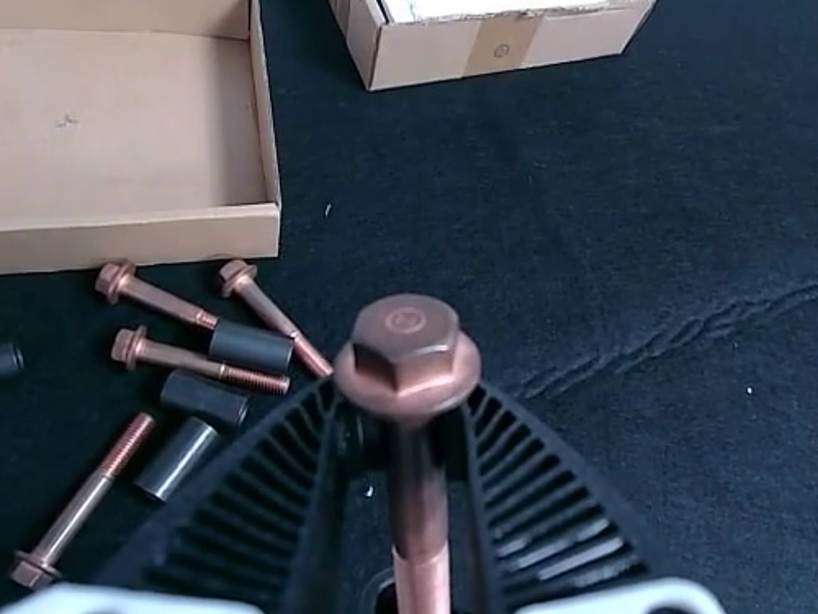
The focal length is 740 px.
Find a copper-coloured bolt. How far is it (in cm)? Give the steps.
Location: (236, 274)
Endpoints: (223, 267), (318, 350)
Size in the image = √((318 - 223)² + (350 - 267)²) = 126 px
Real size ≈ 5.6 cm
Depth = focal length · real size / size in the image = 740 · 5.6 / 126 = 32.9 cm
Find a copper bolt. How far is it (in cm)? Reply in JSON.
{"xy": [33, 570], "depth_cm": 26.6}
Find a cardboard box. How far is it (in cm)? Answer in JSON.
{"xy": [110, 136], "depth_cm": 35.0}
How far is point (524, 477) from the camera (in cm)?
10.0
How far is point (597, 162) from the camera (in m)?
0.440
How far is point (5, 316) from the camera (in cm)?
31.3
